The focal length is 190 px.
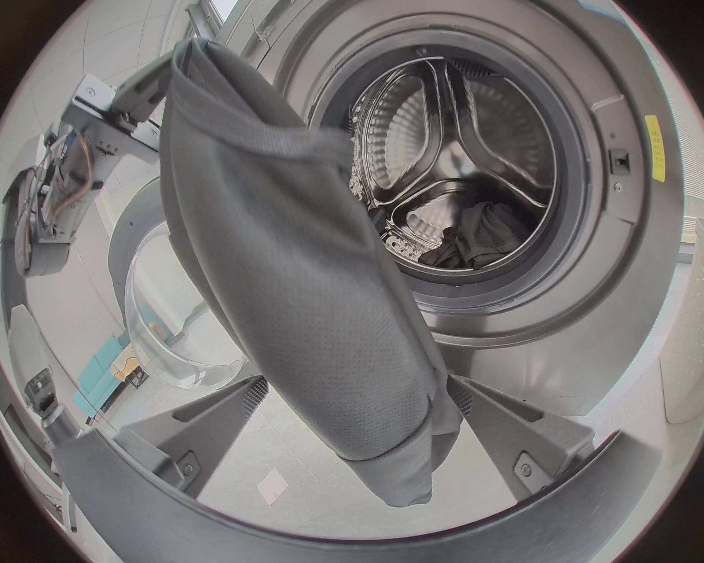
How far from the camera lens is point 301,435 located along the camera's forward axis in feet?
1.507

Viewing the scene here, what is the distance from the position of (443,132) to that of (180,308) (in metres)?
0.628

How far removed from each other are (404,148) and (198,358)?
668mm

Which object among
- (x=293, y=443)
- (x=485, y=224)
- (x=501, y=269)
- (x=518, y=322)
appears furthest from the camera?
(x=293, y=443)

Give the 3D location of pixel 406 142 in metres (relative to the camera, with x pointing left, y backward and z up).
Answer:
(-0.129, -0.386, 0.333)

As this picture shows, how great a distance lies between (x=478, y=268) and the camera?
0.838ft

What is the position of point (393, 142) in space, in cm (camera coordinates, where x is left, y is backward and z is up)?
(-10.3, -40.6, 34.7)

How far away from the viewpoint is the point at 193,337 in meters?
0.300

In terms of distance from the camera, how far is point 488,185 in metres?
0.339

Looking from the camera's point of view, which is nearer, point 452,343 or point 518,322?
point 518,322

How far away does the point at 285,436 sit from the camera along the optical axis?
1.546 ft

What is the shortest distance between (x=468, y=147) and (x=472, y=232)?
214 mm

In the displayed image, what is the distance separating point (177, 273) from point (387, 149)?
53.6 cm

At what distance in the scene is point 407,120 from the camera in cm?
35.2

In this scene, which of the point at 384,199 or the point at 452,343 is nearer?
the point at 452,343

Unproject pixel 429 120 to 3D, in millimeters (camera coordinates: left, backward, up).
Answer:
(-168, -320, 350)

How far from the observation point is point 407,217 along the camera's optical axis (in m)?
0.517

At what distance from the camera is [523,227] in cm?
21.2

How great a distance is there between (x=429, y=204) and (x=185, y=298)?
1.886ft

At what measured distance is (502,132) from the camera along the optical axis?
26.0 cm

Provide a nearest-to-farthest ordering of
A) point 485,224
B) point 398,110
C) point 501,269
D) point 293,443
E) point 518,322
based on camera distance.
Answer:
point 518,322
point 501,269
point 485,224
point 398,110
point 293,443

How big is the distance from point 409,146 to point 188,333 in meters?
0.631

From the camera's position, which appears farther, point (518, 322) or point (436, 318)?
point (436, 318)
